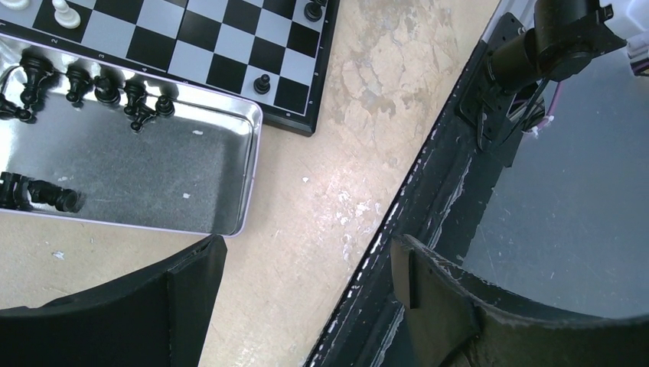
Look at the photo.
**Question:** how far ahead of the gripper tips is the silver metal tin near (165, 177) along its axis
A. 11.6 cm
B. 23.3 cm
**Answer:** A

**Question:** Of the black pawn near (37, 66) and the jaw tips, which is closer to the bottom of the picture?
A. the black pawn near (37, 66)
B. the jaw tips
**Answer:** B

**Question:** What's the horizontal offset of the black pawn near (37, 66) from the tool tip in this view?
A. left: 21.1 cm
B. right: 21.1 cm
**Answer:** A

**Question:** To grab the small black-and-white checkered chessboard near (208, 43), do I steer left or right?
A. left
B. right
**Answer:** A

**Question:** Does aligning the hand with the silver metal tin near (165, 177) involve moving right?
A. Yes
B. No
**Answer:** B

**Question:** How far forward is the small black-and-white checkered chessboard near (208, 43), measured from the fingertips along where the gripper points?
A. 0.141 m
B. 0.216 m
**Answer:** B

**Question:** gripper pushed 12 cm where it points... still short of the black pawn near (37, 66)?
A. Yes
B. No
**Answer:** A

